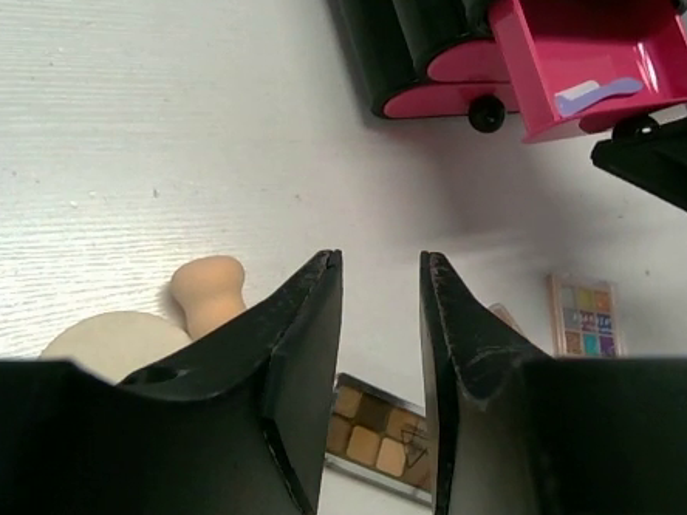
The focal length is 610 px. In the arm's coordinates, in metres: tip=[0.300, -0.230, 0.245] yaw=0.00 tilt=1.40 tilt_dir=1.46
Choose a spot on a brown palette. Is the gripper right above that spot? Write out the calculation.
Brown palette: at (376, 435)
Spot straight below the gripper: (160, 393)
Gap right in the picture ≈ 0.129 m
Gap up in the picture ≈ -0.013 m
Picture right, in the arm's axes = (cos(yaw), sin(yaw)) = (cos(0.00), sin(0.00)) = (1.000, 0.000)
Picture up, in the arm's axes = (-sin(yaw), cos(yaw)) = (0.000, 1.000)
Move = gap right × picture right + gap up × picture up = 0.129 × (1.000, 0.000) + (-0.013) × (0.000, 1.000) = (0.129, -0.013) m
Goal = tip + move = (0.300, -0.230) + (0.129, -0.013) = (0.429, -0.243) m
Distance to move = √(0.129² + (-0.013)²) = 0.130 m
Lined up (within 0.02 m)? 0.130 ≥ 0.02, so no
